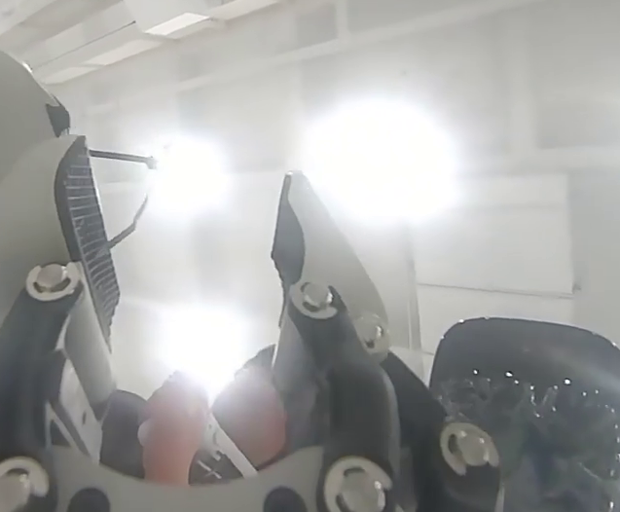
The depth of the spot at pixel [374, 259] is 693 cm.
The distance between the lens and the spot at pixel [315, 39] is 670 cm.
The spot at pixel [609, 313] has a depth from the camera of 486 cm.
Between the spot at pixel [464, 79] and the spot at pixel [260, 28], the more distant from the lens is the spot at pixel [260, 28].
The range from the camera to the spot at pixel [212, 42] is 687 cm.
In this image, the depth of the spot at pixel [469, 80] is roughly 580 cm.
